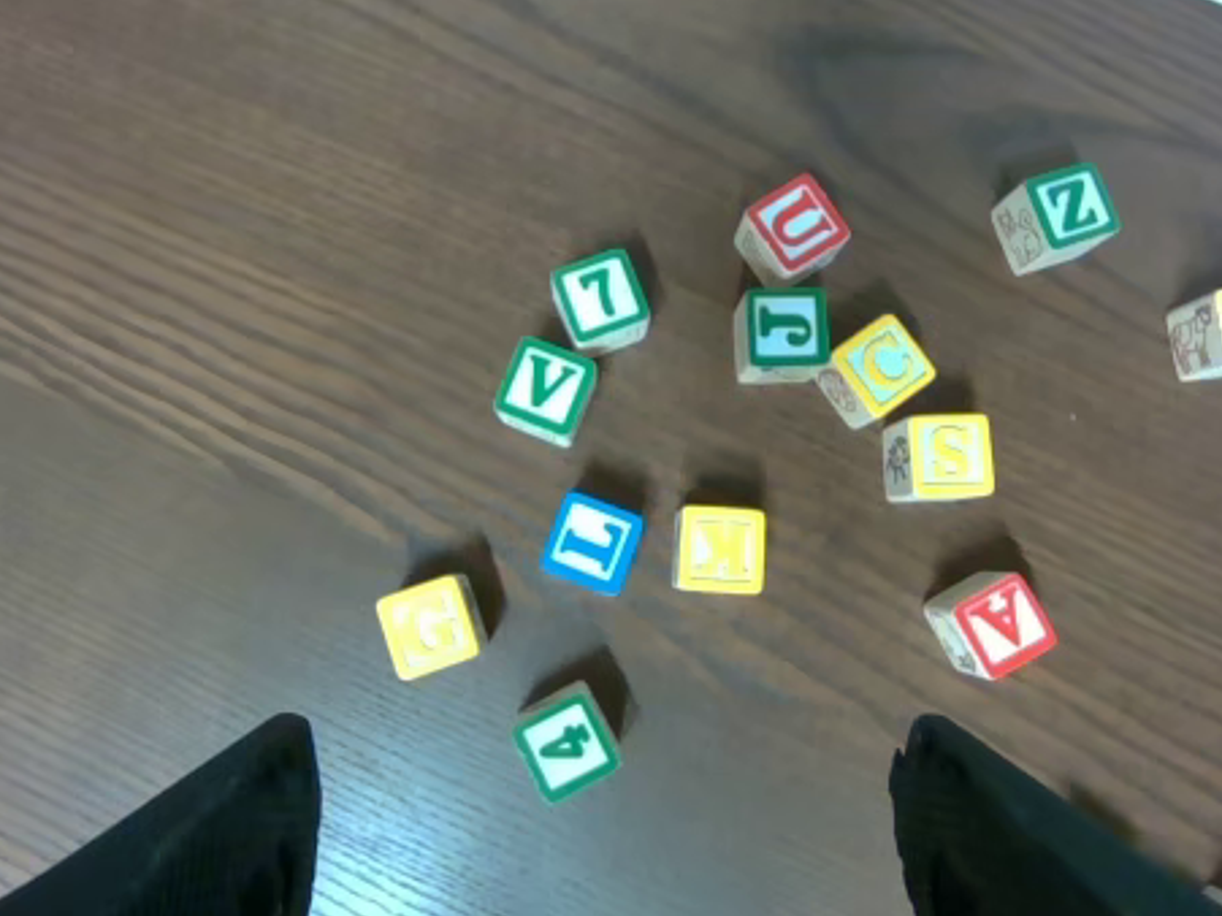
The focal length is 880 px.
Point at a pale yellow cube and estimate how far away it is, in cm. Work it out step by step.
Location: (938, 467)
Endpoints: (883, 460), (989, 455)
Apparent span = sqrt((989 - 883)**2 + (460 - 455)**2) = 106 px
Actual span ~ 3.8 cm
Depth = focal length * actual span / apparent span = 880 * 3.8 / 106 = 31.5 cm
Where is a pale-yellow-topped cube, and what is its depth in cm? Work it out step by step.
Location: (434, 630)
Endpoints: (386, 642), (476, 612)
Apparent span = sqrt((476 - 386)**2 + (642 - 612)**2) = 95 px
Actual span ~ 3.4 cm
Depth = focal length * actual span / apparent span = 880 * 3.4 / 95 = 31.5 cm
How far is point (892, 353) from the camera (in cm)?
32.5
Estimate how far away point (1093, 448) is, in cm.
35.2
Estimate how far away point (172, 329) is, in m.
0.35
